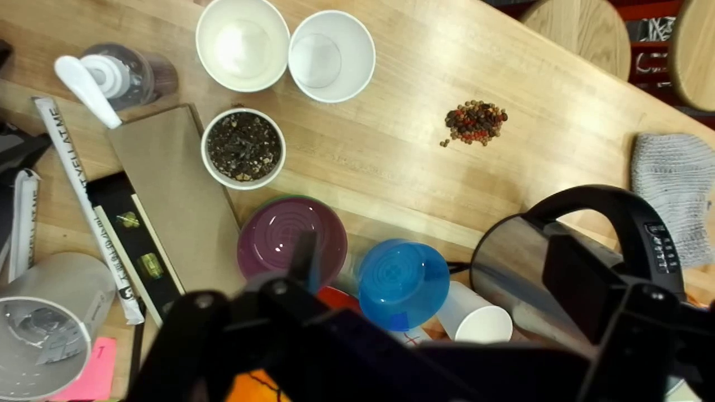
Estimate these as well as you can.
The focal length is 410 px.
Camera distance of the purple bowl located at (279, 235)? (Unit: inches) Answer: 19.0in or so.
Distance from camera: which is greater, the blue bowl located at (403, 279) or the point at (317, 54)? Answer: The blue bowl located at (403, 279) is the more distant one.
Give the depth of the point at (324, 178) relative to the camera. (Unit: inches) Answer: Somewhere near 19.2in.
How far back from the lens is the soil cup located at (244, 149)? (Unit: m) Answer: That's 0.422m.
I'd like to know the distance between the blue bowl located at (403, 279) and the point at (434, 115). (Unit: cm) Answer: Best guess: 22.1cm.
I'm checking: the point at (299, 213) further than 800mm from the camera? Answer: no
